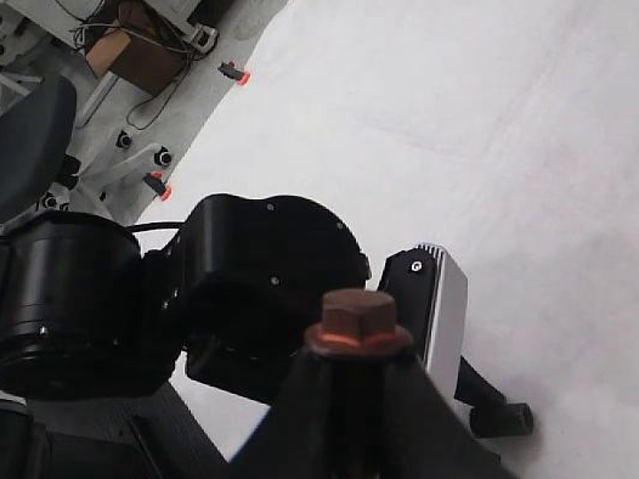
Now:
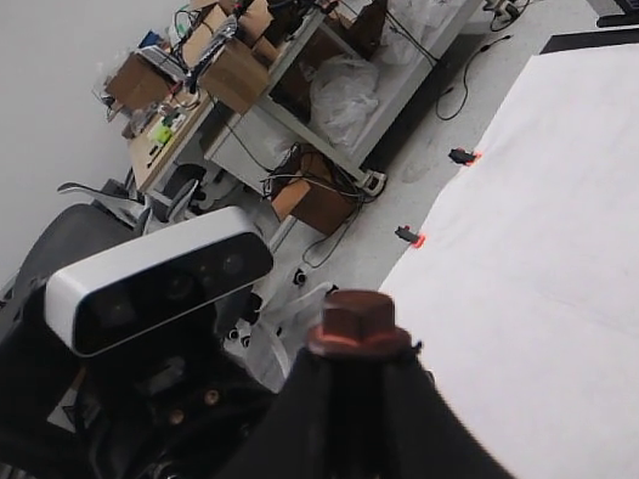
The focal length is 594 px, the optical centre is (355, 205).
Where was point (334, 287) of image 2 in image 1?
[164, 149]
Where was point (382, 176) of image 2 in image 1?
[213, 32]
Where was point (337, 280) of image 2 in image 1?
[165, 141]
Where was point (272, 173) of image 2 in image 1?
[84, 22]
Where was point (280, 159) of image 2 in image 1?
[92, 7]
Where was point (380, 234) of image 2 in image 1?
[212, 93]
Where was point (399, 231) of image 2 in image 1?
[222, 67]
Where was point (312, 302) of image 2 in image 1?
[139, 165]
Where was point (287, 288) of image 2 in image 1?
[110, 151]
